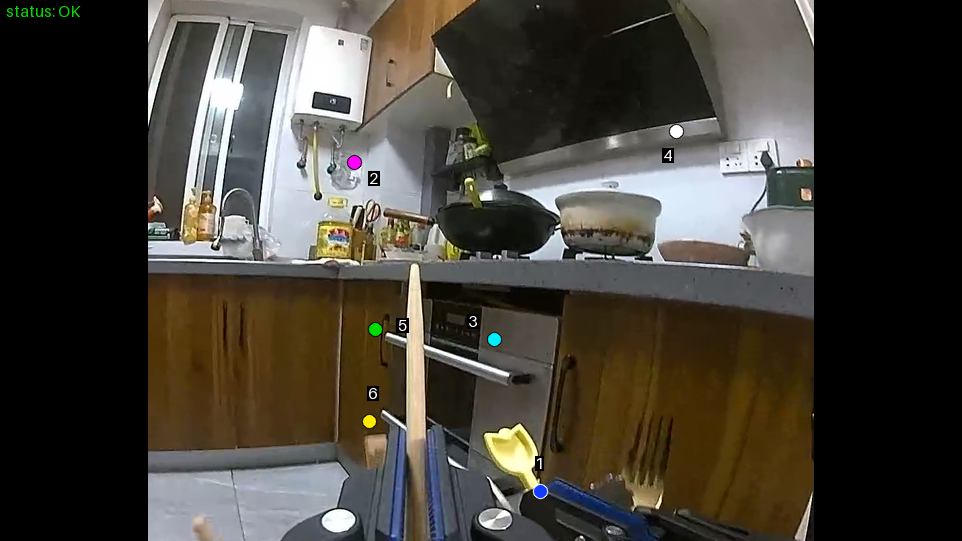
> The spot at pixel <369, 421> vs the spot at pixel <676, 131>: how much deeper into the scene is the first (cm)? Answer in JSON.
{"result_cm": 19.7}
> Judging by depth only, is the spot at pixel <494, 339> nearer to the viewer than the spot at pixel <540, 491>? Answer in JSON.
{"result": false}
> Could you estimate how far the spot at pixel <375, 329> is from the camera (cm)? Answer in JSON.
{"result_cm": 119.4}
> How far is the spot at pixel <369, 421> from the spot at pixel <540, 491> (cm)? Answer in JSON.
{"result_cm": 116.6}
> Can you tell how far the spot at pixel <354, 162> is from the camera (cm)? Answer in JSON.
{"result_cm": 204.0}
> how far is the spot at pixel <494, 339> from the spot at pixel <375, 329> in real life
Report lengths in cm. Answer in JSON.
{"result_cm": 56.1}
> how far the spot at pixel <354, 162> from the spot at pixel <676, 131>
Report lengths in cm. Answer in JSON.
{"result_cm": 158.3}
